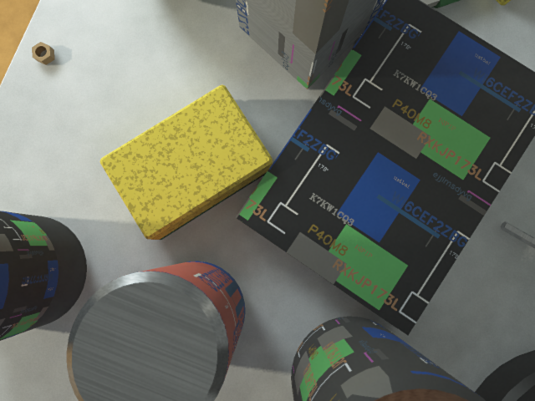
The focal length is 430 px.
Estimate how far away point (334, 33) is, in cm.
24.9
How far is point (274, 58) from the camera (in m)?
0.306
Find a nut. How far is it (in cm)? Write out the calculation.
Pixel: (39, 49)
Edges: (31, 47), (53, 58)
Size in pixels = sqrt((53 - 31)^2 + (58 - 47)^2) = 25 px
True size ≈ 1.7 cm
Distance = focal length * true size / size in pixels = 430 * 1.7 / 25 = 29.2 cm
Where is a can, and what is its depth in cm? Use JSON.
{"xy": [157, 336], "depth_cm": 17.0}
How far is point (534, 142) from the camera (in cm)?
30.1
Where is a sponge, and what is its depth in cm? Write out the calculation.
Pixel: (187, 164)
Edges: (124, 203), (250, 125)
Size in pixels = sqrt((250 - 124)^2 + (203 - 125)^2) = 148 px
True size ≈ 9.3 cm
Distance = focal length * true size / size in pixels = 430 * 9.3 / 148 = 27.0 cm
